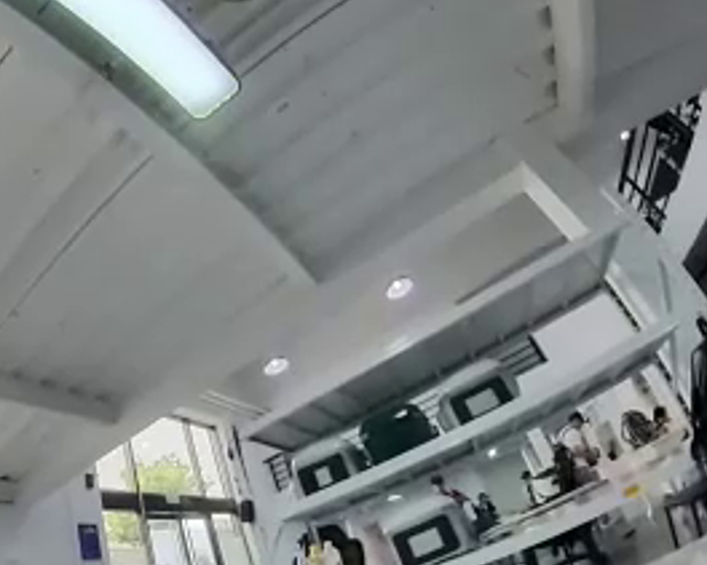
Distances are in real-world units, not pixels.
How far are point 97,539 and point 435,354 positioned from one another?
14.574ft

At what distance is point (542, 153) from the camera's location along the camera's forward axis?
2473 millimetres

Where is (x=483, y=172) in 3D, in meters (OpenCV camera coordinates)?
(0.778, -0.665, 2.579)

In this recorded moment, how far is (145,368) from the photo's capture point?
272.0cm

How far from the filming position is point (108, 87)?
4.152 ft

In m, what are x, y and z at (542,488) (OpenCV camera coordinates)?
(3.071, 2.914, 5.732)

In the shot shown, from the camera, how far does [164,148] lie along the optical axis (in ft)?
5.068

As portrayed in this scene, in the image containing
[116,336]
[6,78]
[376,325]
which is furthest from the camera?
[376,325]

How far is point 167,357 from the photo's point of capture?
108.37 inches

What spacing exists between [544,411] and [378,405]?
2.768ft

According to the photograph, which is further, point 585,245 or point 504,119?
point 504,119

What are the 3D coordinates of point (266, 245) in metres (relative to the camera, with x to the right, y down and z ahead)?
(-0.451, -0.210, 2.185)

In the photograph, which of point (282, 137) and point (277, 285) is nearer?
point (282, 137)

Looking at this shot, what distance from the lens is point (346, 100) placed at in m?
2.036

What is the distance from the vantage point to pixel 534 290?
1802 millimetres

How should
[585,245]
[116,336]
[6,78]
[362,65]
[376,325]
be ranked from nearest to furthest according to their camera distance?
[6,78] < [585,245] < [362,65] < [116,336] < [376,325]

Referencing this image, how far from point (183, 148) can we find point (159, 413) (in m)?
2.123

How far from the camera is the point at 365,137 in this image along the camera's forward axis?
7.371ft

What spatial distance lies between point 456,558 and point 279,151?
1.948 metres

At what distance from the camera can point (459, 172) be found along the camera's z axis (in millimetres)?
2639

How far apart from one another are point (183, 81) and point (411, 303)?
569.3 centimetres

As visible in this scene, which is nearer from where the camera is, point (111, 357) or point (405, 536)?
point (405, 536)

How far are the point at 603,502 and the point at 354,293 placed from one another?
185.7 cm
